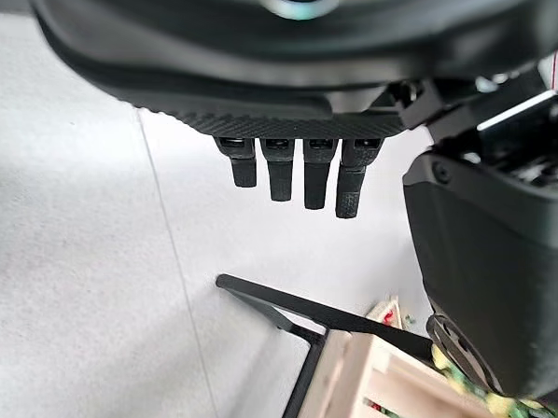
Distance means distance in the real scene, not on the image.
**Question:** Please compute the straight-line distance between pixel [313, 171] and pixel [127, 130].
**Answer:** roughly 47.2 cm

**Question:** How much distance lies between pixel [391, 121] and pixel [122, 340], point to point?
**Answer:** roughly 59.5 cm

**Question:** Please give distance of pixel [19, 162] from pixel [544, 306].
**Answer:** roughly 55.5 cm

**Question:** What's the depth of pixel [122, 340] in this frame?
**Answer:** roughly 51.1 cm

**Question:** Depth to pixel [391, 121], please.
**Answer:** roughly 7.3 cm

**Question:** Estimate depth: pixel [313, 171].
**Answer:** roughly 15.0 cm

